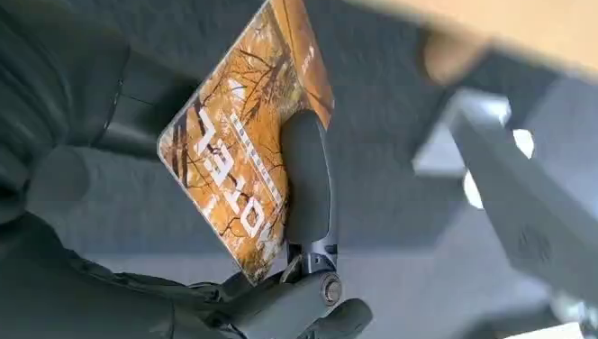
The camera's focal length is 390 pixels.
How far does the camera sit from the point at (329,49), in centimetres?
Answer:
118.4
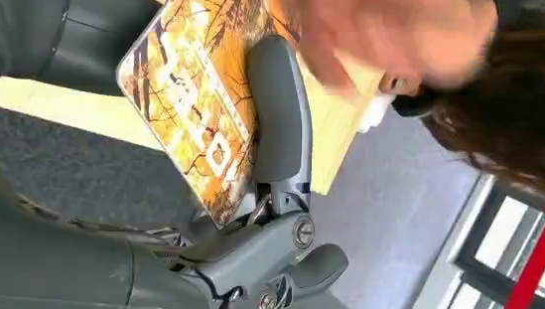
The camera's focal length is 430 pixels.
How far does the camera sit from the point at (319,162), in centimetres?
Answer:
55.9
